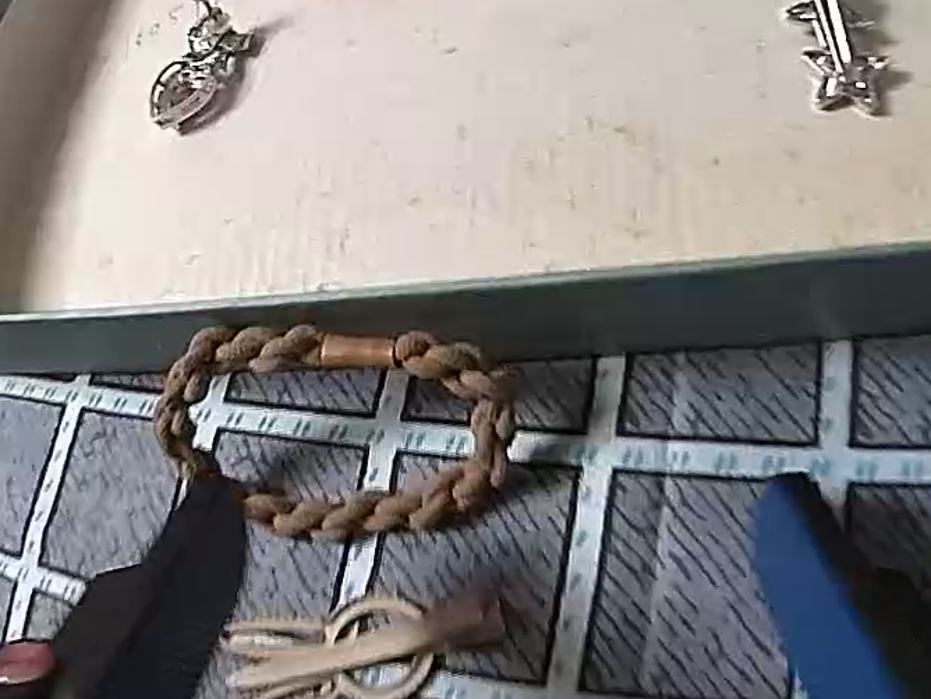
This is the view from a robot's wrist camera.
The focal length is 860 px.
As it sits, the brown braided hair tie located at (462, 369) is 31 mm tall.
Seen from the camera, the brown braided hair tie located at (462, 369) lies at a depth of 129 mm.
